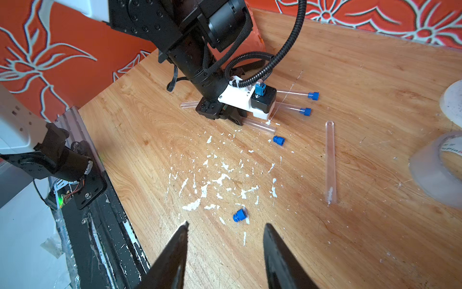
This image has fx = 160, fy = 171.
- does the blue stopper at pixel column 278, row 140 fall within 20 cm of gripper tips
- no
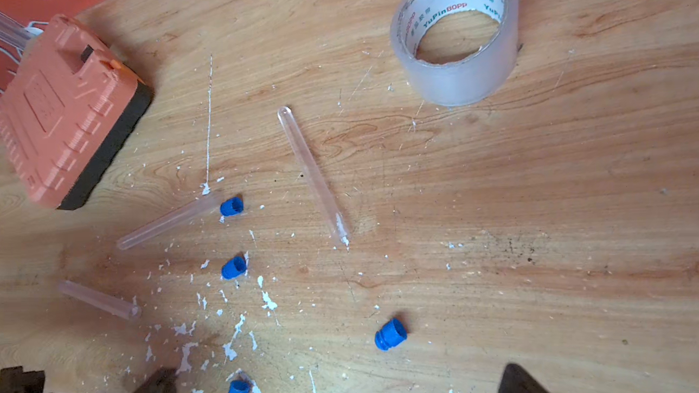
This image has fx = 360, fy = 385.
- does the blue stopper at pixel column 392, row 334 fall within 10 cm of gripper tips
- no
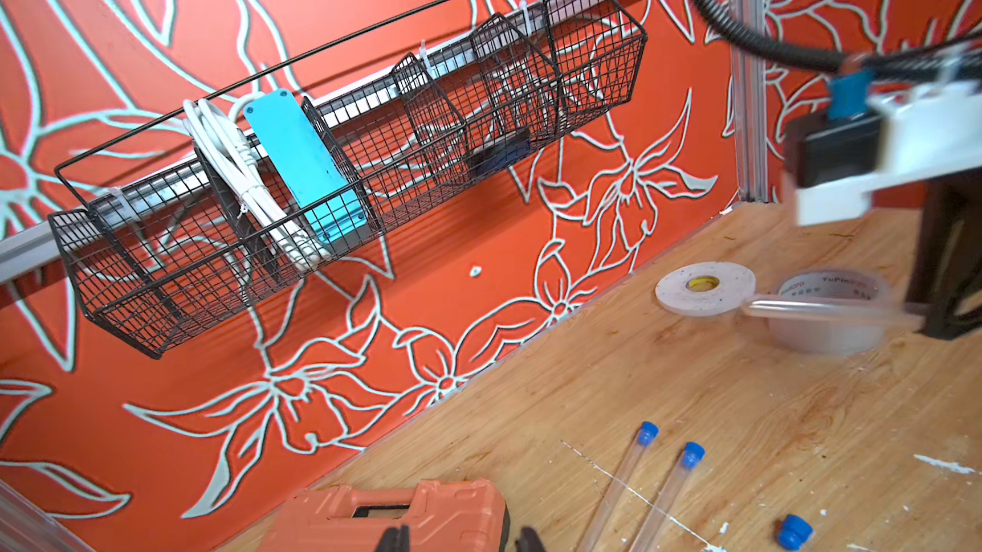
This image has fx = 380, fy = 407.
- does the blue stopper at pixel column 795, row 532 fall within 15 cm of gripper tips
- no
